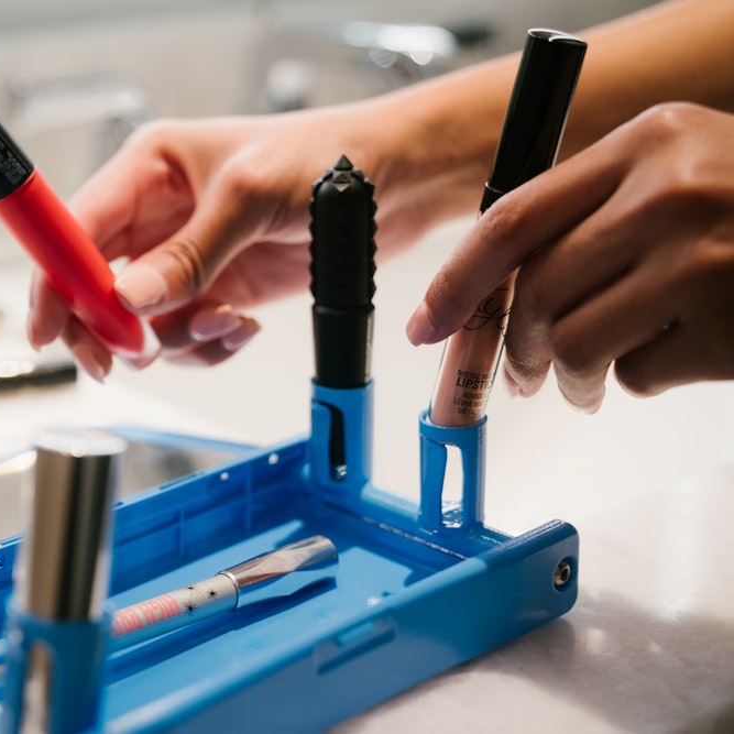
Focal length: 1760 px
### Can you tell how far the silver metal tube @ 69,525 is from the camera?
~36.9 centimeters.

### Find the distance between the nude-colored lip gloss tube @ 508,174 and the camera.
~46.8 centimeters.

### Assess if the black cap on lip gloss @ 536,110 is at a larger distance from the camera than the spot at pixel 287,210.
Nope.

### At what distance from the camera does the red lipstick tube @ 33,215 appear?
~52.5 centimeters.

